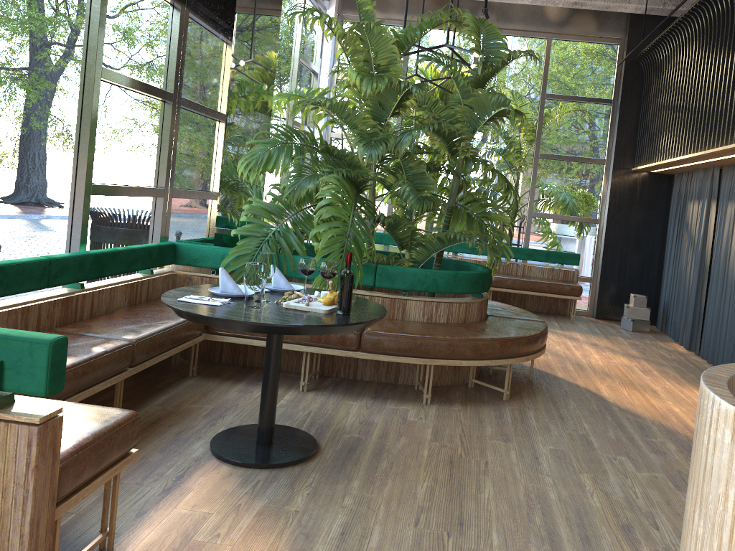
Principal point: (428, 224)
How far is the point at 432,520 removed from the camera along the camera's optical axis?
2.67 meters

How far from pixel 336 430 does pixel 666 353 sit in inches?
172

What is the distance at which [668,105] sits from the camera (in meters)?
7.21

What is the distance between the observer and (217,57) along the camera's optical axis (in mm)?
4713

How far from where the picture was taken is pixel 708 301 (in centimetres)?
659

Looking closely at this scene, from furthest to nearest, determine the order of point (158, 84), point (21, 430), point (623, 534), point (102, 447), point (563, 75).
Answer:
point (563, 75) > point (158, 84) > point (623, 534) > point (102, 447) > point (21, 430)

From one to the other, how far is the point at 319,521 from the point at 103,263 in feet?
6.97

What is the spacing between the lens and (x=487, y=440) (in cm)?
366

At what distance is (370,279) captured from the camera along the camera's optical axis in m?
4.56

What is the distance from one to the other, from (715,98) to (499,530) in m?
4.61

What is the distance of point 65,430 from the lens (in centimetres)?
206

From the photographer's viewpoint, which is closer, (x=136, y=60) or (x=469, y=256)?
(x=136, y=60)

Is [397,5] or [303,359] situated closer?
[303,359]

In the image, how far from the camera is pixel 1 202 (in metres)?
3.16

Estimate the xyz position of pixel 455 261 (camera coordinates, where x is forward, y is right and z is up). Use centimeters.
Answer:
(560, 24, -32)

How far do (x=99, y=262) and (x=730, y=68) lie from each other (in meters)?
5.11

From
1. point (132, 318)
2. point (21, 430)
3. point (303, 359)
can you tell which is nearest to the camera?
point (21, 430)

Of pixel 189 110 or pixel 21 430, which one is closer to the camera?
pixel 21 430

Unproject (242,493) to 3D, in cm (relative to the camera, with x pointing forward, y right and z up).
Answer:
(274, -80, -116)

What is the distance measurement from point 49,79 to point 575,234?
22.2ft

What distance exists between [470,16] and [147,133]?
8.72 feet

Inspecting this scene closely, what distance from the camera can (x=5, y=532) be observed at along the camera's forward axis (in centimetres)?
174

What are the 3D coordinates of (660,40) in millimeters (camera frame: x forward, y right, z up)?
(7396, 2694, 2137)
